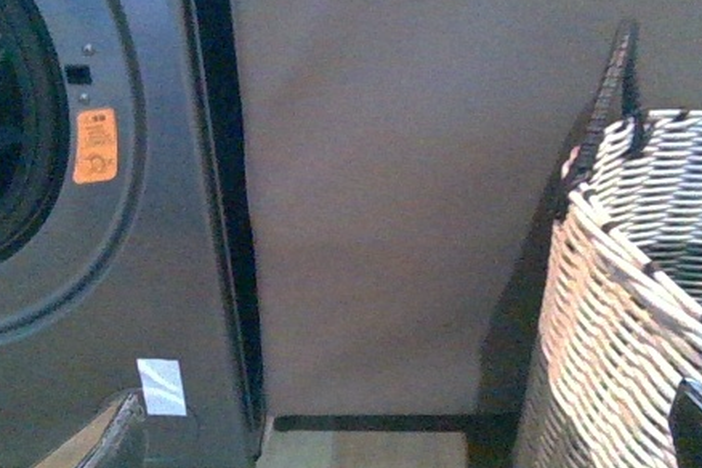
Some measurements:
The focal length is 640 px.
From the wrist camera, does the woven basket at (662, 346) show up left or right of the gripper?
Right.

Quick check: fingertips to the woven basket at (662, 346), along the approach axis, how far (m)?
About 0.147 meters.

